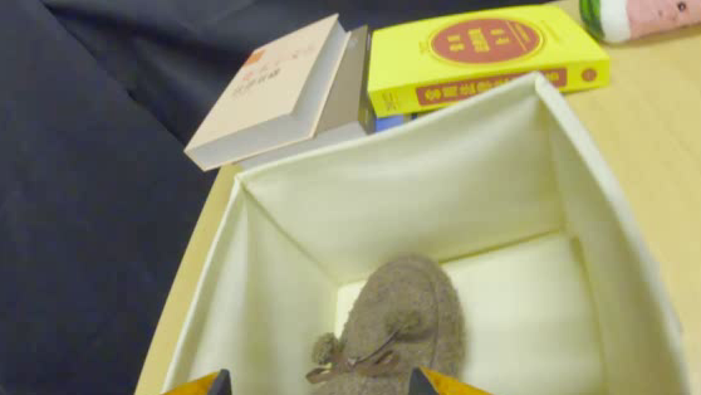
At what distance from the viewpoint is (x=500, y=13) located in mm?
461

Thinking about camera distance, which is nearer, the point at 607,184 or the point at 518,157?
the point at 607,184

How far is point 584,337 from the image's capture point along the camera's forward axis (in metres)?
0.216

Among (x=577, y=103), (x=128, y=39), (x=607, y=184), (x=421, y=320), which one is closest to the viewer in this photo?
(x=607, y=184)

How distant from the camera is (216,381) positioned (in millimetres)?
128

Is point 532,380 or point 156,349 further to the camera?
point 156,349

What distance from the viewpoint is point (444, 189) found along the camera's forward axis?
242mm

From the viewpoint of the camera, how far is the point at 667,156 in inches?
11.05

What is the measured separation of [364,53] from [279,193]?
34.2 cm

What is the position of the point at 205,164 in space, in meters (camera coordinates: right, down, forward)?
(-0.182, -0.048, 0.486)

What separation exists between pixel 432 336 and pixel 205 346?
12.9 centimetres

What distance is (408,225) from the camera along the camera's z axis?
0.269m

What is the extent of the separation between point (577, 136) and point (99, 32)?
0.959 meters

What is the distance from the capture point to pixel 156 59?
793 mm

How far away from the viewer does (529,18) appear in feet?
1.428

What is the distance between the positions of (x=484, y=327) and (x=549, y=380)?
67 millimetres

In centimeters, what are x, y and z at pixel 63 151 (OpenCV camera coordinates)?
(-61.4, -11.4, 70.5)

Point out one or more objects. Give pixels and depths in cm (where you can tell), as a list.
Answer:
- cream fabric storage box (593, 215)
- beige book (274, 89): 46.7 cm
- brown-grey moccasin shoe (381, 369): 22.4 cm
- yellow book (480, 59): 40.1 cm
